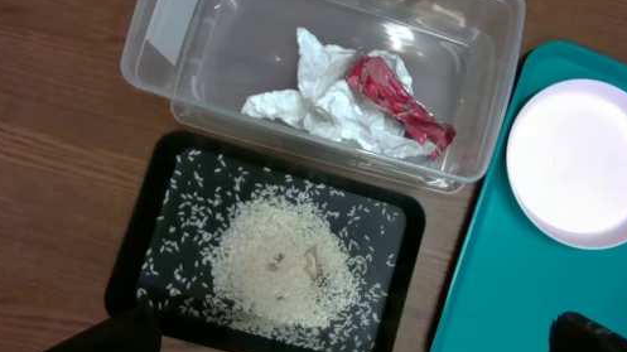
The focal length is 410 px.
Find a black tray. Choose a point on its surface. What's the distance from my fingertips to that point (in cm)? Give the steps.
Where the fingertips would meet: at (352, 328), depth ~ 9.5 cm
Black tray: at (183, 327), depth ~ 40.7 cm
Ahead = object depth - fingertip depth = 40.7 - 9.5 = 31.2 cm
Right of the fingertips ~ -17.2 cm
Down from the fingertips ~ 11.0 cm
Distance = sqrt(ahead**2 + right**2 + down**2) = sqrt(31.2**2 + (-17.2)**2 + 11.0**2) = 37.3 cm
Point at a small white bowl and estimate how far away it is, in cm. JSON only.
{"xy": [587, 149], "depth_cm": 46.5}
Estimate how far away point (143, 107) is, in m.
0.428
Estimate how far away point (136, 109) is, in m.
0.427
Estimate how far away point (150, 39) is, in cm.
35.3
